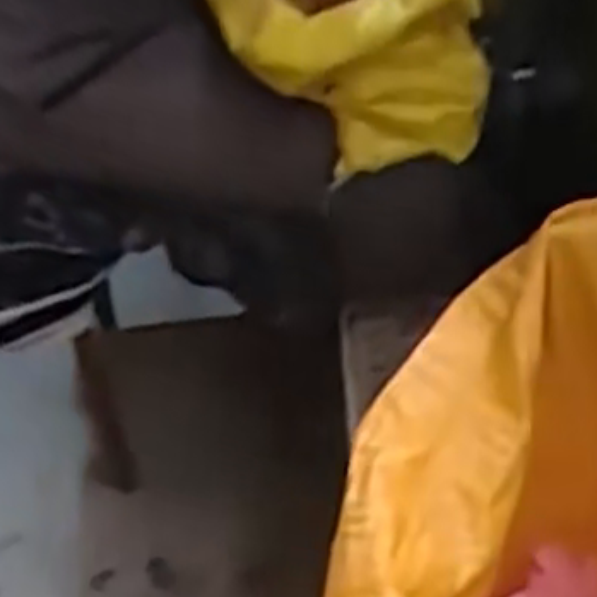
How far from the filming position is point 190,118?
1144 millimetres

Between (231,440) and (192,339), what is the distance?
154 mm

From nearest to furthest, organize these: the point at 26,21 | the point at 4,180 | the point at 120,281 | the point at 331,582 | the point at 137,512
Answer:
the point at 331,582, the point at 26,21, the point at 4,180, the point at 120,281, the point at 137,512

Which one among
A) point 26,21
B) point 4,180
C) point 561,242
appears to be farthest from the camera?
point 4,180

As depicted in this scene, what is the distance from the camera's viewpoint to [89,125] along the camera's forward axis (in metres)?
1.152

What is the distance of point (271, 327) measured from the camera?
1.358 meters

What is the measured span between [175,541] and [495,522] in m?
0.996

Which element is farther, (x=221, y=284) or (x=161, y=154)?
(x=221, y=284)

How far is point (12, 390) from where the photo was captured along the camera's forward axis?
63.71 inches

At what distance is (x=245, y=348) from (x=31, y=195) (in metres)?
0.319

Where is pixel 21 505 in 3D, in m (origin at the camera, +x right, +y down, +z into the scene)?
(-0.383, 0.290, 1.599)

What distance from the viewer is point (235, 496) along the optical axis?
60.19 inches

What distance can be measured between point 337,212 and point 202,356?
11.99 inches

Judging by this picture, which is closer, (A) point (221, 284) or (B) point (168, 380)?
(A) point (221, 284)

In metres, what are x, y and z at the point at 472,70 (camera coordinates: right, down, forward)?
(0.178, -0.230, 1.159)

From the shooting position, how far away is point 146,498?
157.6 cm

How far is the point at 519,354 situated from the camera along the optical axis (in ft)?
2.297

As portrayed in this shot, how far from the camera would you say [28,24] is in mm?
1088

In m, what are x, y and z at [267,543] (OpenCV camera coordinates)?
(-0.043, 0.335, 1.530)

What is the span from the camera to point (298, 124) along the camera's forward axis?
1.162 metres

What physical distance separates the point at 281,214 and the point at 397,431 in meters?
0.606

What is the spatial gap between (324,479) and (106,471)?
1.036 ft

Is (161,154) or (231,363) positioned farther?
(231,363)
